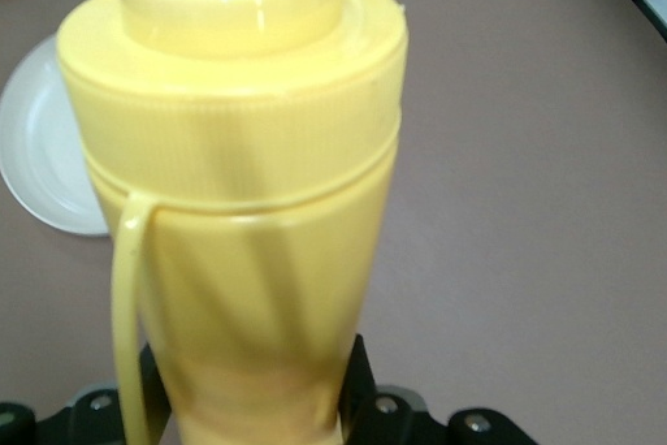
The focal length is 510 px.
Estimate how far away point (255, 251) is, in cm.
8.1
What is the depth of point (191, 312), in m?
0.093
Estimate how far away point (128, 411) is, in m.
0.110
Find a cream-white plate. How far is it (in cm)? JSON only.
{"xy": [39, 159], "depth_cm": 46.4}
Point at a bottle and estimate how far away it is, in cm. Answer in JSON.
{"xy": [233, 77], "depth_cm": 6.8}
